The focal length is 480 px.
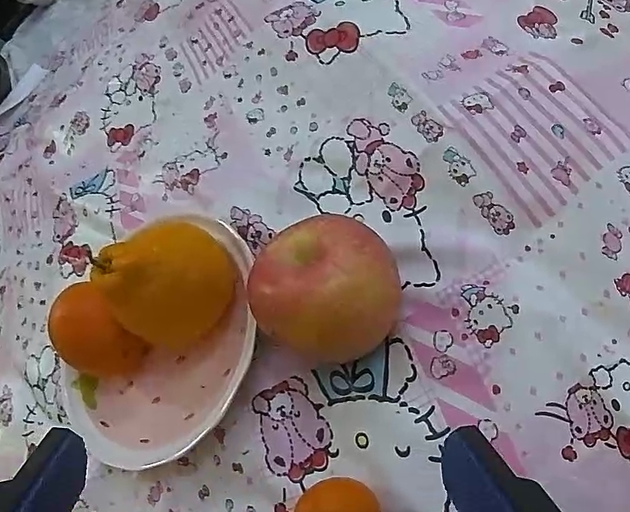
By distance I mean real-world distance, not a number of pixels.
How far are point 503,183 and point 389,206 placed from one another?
0.247ft

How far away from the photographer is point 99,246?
16.99 inches

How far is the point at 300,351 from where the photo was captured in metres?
0.243

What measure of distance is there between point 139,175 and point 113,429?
0.245 meters

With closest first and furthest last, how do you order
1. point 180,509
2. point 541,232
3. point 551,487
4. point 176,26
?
point 551,487 → point 541,232 → point 180,509 → point 176,26

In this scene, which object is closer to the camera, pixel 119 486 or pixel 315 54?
pixel 119 486

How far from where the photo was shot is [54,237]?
18.71 inches

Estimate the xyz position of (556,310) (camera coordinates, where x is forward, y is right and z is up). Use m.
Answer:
(0.220, 0.124, -0.025)

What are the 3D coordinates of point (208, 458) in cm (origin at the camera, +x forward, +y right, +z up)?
(28.9, -6.9, -13.4)

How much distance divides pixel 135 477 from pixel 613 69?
1.411 ft

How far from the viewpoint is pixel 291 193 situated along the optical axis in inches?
13.60

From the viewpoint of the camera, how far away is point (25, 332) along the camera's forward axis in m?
0.430

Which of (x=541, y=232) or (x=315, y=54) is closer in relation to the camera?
(x=541, y=232)

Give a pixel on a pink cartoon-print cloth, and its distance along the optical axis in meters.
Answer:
(551,113), 0.253 meters

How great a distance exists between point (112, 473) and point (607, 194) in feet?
1.247

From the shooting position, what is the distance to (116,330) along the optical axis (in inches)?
12.31

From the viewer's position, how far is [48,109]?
61.0 centimetres

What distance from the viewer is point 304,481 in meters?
0.254
